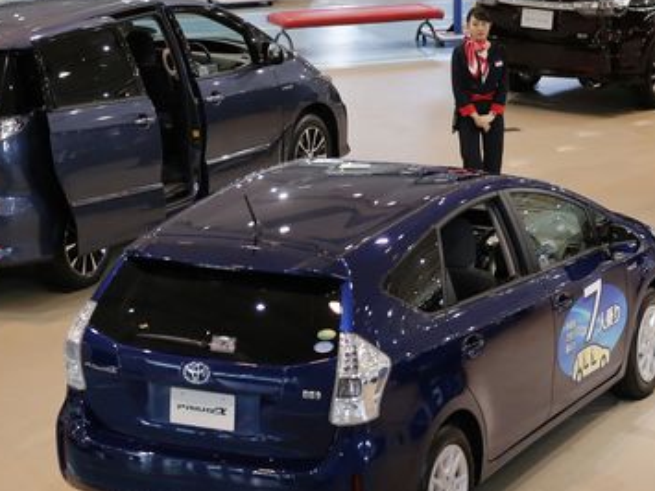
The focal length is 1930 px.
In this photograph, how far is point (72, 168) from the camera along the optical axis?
10300 mm

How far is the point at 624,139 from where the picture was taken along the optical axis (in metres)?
14.8

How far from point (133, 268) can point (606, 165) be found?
728cm

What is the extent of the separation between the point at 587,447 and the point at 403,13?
11.0m

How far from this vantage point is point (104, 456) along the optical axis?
277 inches

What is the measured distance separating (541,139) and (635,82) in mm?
1377

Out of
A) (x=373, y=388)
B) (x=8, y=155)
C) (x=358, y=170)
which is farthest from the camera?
(x=8, y=155)

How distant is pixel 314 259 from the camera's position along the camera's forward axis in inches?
274

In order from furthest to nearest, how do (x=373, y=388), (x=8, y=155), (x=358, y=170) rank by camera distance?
(x=8, y=155) → (x=358, y=170) → (x=373, y=388)

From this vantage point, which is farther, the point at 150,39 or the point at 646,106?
the point at 646,106

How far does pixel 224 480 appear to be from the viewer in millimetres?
6825

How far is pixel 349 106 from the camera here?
16.0 m

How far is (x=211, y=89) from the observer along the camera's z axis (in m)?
11.6

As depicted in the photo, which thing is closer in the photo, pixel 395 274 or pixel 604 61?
pixel 395 274

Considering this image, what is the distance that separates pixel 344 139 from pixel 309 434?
254 inches

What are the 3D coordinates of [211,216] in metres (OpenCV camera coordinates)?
(-0.45, -0.11, 7.52)

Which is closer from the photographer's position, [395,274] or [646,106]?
[395,274]

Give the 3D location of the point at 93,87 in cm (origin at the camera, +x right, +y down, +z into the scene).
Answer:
(-126, -85, 1052)

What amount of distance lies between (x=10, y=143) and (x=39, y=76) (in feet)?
1.31

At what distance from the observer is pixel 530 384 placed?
25.4 feet

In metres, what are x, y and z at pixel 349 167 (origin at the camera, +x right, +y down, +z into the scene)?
(0.10, -0.34, 8.31)

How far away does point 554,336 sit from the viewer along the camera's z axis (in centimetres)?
791

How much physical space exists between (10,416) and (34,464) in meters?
0.65
